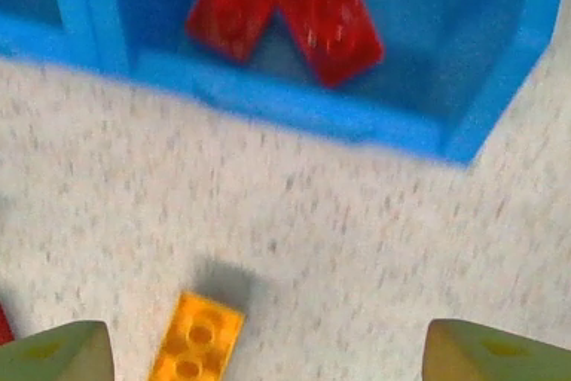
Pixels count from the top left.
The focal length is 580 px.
gripper centering move for the orange brick:
3.3 cm left; 13.7 cm down.
gripper advance to level with the orange brick:
12.1 cm.
